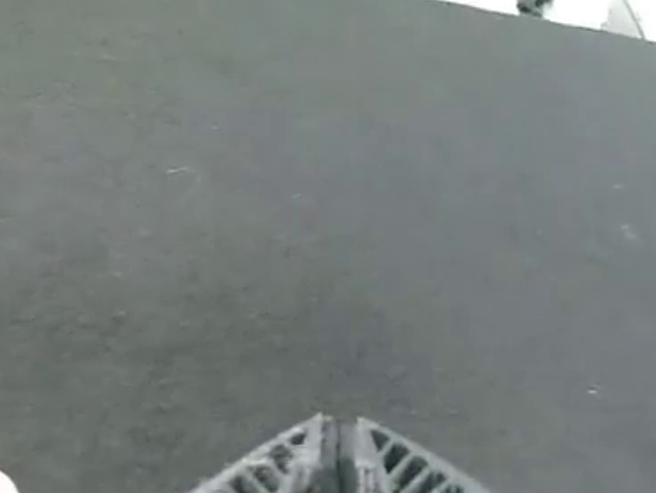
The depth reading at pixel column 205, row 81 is 37 cm.
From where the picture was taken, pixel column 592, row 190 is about 35 cm away.
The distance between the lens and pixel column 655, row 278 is 31 cm.
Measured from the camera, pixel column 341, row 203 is 32 cm away.
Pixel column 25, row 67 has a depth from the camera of 36 cm.
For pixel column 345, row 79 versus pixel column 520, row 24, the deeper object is pixel column 520, row 24.
